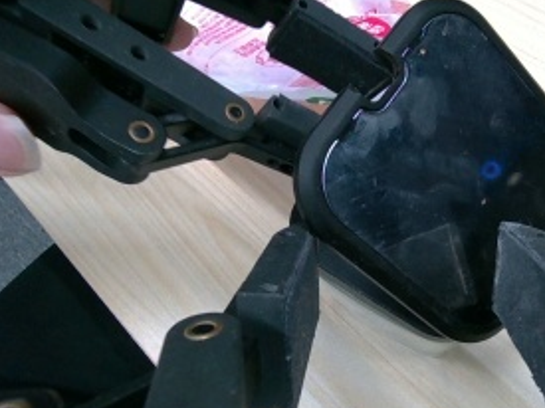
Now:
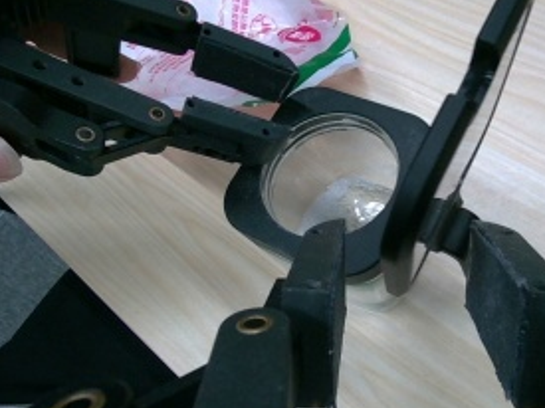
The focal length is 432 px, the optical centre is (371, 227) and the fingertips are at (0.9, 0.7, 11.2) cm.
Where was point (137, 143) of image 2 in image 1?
[202, 149]
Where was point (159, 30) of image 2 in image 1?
out of view
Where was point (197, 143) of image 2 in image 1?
[273, 155]
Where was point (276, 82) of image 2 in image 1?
[367, 79]
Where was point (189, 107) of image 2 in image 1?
[275, 109]
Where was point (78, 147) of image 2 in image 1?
[129, 149]
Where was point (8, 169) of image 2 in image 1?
[22, 161]
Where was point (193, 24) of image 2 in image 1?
out of view
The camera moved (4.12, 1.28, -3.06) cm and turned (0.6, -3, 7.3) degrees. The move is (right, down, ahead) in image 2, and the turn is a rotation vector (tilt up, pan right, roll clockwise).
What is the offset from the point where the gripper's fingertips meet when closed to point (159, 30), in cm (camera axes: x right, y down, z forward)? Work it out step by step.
Match in image 1: out of view, so can't triangulate
Estimated depth ≈ 16.6 cm
Right of the camera = (x - centre x) · depth / focal length = (159 - 371) · 16.6 / 432 = -8.1 cm
Down from the camera = (y - centre y) · depth / focal length = (30 - 227) · 16.6 / 432 = -7.6 cm
From the fingertips = (right, down, depth) - fingertips = (-8.1, -7.6, 16.6) - (0.9, 0.7, 11.2) = (-9.0, -8.3, 5.4) cm
Between the fingers? no
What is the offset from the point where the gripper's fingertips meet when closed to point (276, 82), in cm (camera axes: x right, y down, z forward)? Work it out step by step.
Match in image 1: (367, 79)
Lens distortion: small
Corrected for the turn = (367, 79) rotated by (-0.6, 3, -7.3) degrees = (371, 84)
Disparity in x = 371 - 276 = 95 px
Pixels from centre = 371 - 371 = 0 px
Depth = (focal length · move right - pixels from centre · move ahead) / disparity = (432 · 4.12 - 0 · (-3.06)) / 95 = (1779.84 - 0) / 95 = 1779.84 / 95 = 18.7 cm
Right of the camera = (x - centre x) · depth / focal length = (276 - 371) · 18.7 / 432 = -4.1 cm
Down from the camera = (y - centre y) · depth / focal length = (82 - 227) · 18.7 / 432 = -6.3 cm
From the fingertips = (right, down, depth) - fingertips = (-4.1, -6.3, 18.7) - (0.9, 0.7, 11.2) = (-5.0, -7.0, 7.5) cm
Between the fingers? no
